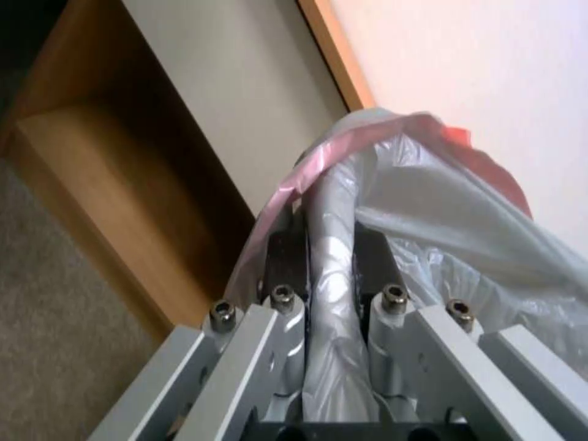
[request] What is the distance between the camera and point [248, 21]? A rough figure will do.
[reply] Approximately 29cm.
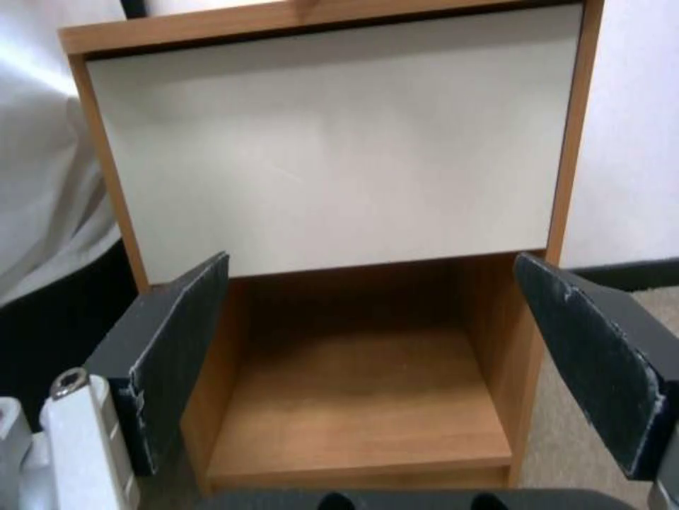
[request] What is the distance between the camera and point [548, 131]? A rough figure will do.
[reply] Approximately 26cm.
